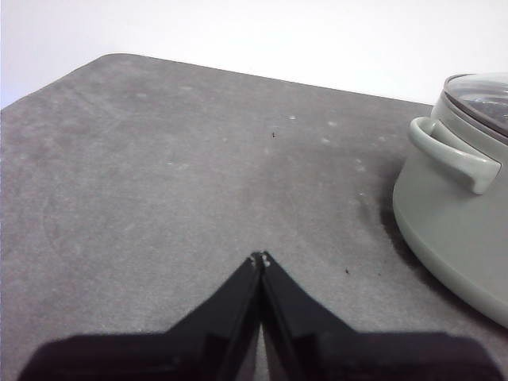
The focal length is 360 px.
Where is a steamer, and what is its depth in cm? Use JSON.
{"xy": [452, 231], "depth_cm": 27.2}
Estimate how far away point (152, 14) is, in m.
0.704
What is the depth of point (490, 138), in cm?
24.2
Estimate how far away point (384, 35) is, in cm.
70.4
